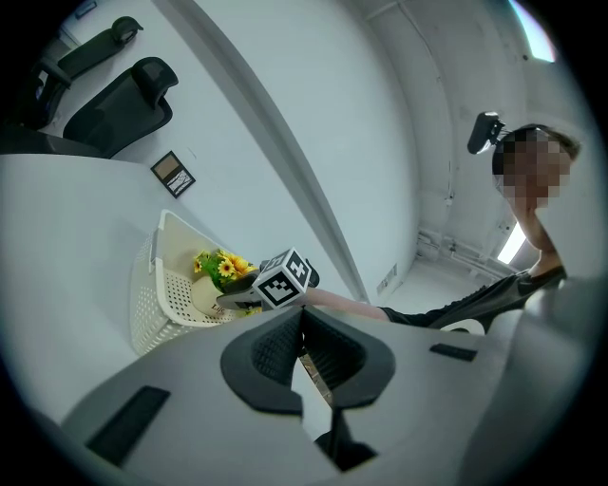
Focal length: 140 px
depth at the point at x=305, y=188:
95 cm.
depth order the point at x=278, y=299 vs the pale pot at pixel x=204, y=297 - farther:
The pale pot at pixel x=204, y=297.
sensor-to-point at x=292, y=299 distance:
23 cm.
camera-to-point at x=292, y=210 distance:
97 cm.
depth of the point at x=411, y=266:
241 cm.
